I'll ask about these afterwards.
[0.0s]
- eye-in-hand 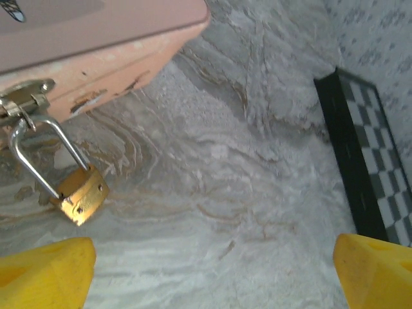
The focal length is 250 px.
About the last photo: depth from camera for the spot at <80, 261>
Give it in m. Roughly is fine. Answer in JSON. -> {"value_m": 0.08}
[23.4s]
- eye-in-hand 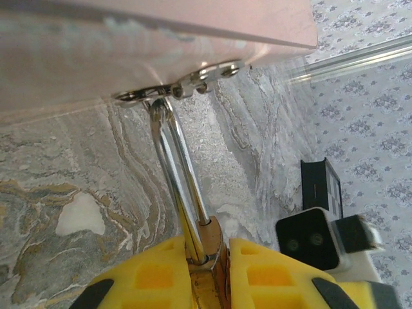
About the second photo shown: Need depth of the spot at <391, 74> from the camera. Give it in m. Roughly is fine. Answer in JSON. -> {"value_m": 0.64}
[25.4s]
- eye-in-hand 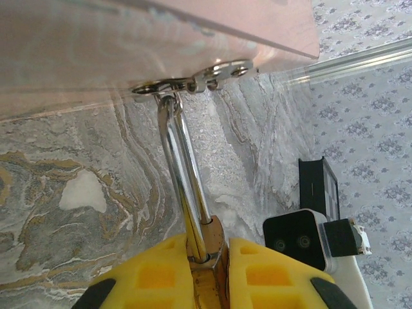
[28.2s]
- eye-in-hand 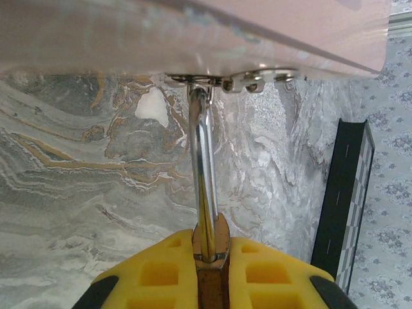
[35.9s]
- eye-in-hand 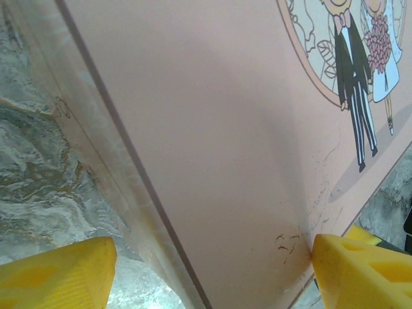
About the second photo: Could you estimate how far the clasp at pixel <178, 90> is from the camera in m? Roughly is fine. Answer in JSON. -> {"value_m": 0.07}
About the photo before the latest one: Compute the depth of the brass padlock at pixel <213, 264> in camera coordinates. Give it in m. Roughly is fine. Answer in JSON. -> {"value_m": 0.07}
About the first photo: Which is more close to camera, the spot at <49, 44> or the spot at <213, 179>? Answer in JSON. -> {"value": "spot at <49, 44>"}
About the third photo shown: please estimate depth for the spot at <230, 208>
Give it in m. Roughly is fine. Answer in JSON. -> {"value_m": 0.22}
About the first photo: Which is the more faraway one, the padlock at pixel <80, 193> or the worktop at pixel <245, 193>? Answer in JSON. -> {"value": "worktop"}
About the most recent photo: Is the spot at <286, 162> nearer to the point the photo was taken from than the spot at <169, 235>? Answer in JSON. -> {"value": false}
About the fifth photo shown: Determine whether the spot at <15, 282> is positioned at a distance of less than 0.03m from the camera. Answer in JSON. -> {"value": false}
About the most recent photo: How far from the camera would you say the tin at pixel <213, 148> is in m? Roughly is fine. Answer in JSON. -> {"value_m": 0.07}
